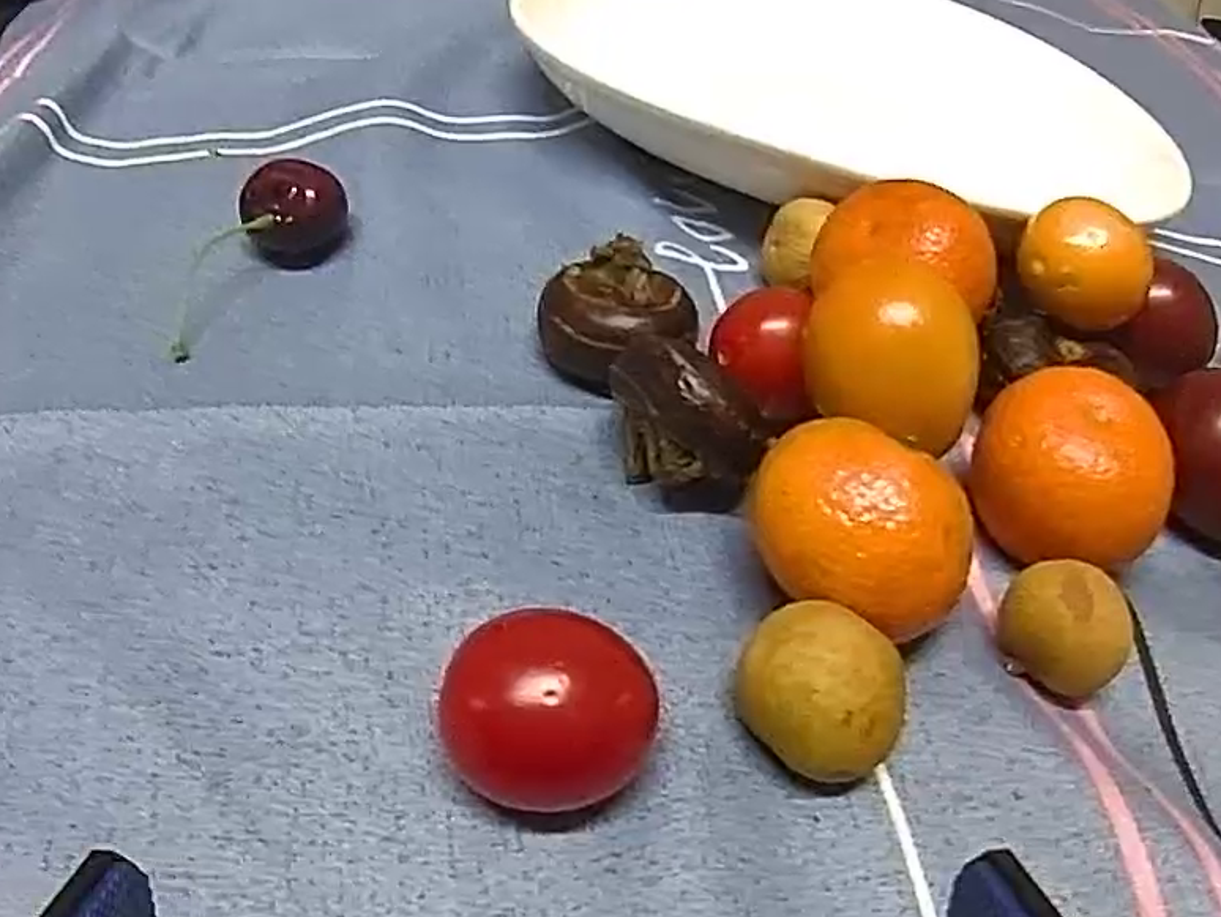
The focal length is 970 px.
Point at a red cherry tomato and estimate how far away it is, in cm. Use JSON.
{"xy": [548, 712], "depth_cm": 13.5}
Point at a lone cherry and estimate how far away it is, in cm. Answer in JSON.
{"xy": [292, 212], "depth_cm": 23.0}
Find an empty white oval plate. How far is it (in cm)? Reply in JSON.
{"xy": [876, 78], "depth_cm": 34.9}
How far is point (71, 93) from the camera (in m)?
0.289
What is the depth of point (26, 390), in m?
0.204
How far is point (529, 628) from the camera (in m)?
0.141
